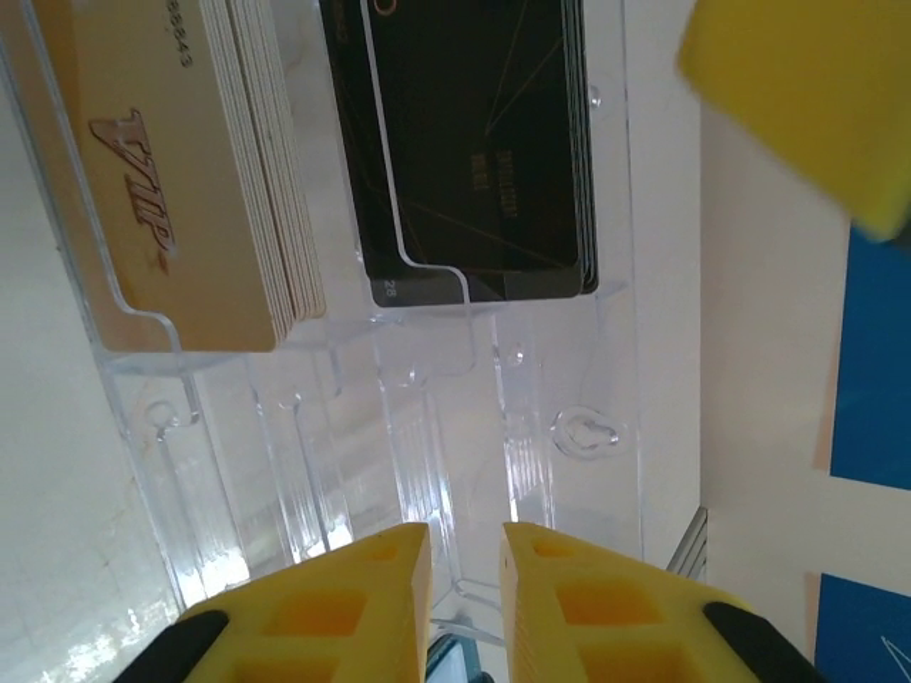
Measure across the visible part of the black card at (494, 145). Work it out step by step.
Real span ~ 6.0 cm
Edge pixels: (346, 154), (588, 140)
Apparent span = sqrt((588 - 346)**2 + (154 - 140)**2) = 242 px
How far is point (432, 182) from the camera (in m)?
0.14
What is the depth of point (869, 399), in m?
0.56
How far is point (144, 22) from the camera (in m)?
0.10
